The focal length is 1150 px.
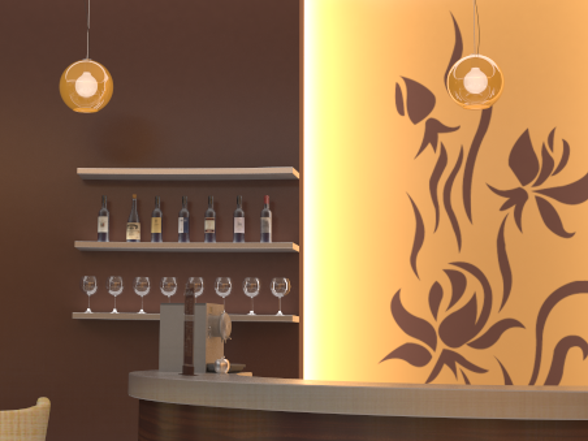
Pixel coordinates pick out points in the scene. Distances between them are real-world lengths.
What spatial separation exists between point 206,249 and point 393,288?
1399 mm

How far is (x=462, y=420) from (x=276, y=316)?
2642mm

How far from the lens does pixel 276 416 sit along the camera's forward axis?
4407 mm

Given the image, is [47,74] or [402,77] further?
[402,77]

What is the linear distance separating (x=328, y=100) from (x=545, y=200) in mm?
1589

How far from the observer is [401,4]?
307 inches

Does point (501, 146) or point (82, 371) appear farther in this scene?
point (501, 146)

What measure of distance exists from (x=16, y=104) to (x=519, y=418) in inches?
163

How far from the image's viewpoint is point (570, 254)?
7274 mm

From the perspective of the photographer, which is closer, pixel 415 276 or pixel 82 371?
pixel 82 371

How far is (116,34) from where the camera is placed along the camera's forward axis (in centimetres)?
724

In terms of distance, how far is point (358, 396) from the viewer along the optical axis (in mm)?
4228

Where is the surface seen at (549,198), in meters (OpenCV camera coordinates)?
(1.58, -0.14, 7.35)

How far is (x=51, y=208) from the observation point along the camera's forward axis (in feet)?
23.3

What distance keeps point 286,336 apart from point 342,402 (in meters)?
2.75

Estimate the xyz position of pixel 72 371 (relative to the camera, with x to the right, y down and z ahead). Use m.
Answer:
(-1.35, 0.92, 7.01)

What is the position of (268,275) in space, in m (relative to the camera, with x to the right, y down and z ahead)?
(-0.16, 0.33, 7.04)

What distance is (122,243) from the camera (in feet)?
22.5

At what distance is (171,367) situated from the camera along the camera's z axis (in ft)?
18.9

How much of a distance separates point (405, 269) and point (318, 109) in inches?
49.1

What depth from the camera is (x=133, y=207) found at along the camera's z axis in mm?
7001
